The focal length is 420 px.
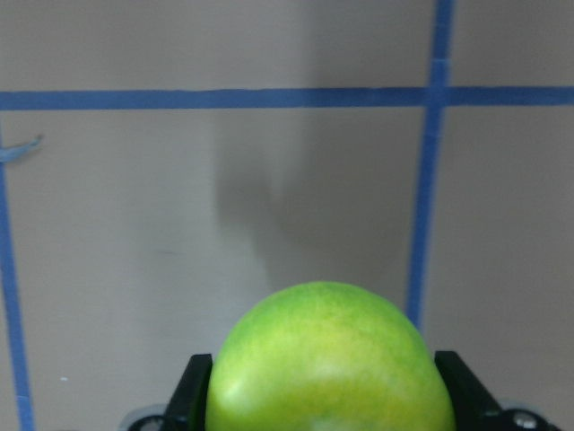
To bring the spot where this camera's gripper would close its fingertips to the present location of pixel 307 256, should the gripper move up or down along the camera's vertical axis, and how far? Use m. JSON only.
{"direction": "up", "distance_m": 0.035}

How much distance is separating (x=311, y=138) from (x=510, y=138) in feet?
0.352

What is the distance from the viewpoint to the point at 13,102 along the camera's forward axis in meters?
0.221

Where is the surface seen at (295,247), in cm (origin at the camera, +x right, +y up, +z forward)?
(0.4, -1.7, 23.8)

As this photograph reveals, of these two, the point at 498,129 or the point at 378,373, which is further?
the point at 498,129

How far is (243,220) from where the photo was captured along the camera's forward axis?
234 millimetres

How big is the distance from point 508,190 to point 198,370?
189mm

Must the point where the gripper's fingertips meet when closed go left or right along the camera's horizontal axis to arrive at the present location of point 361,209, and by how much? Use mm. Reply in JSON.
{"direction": "right", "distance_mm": 28}

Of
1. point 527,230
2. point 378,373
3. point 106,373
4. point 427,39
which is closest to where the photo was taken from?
point 378,373

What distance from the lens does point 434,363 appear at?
0.488 feet

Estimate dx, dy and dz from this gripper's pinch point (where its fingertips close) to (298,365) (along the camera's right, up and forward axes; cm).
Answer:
(-0.9, 0.7, -2.0)

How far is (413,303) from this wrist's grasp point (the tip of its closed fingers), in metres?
0.104

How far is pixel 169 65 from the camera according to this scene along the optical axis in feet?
0.712

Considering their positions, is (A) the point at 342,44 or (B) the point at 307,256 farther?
(B) the point at 307,256

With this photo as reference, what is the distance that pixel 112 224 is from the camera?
0.235 metres

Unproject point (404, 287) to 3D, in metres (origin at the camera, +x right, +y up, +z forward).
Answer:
(0.067, -0.041, 0.243)

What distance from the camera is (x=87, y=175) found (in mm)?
229

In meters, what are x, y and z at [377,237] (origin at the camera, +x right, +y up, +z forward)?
(0.050, -0.012, 0.236)

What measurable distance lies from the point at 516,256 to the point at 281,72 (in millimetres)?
167

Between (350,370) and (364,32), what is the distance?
0.164 metres

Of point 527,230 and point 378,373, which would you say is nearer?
point 378,373

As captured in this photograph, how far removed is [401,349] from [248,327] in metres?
0.055

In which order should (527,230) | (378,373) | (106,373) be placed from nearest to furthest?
(378,373)
(527,230)
(106,373)

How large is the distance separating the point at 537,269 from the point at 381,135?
0.121 metres

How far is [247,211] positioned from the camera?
0.765 ft

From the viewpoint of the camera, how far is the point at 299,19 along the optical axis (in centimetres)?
21.2

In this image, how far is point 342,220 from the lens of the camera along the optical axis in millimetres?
234
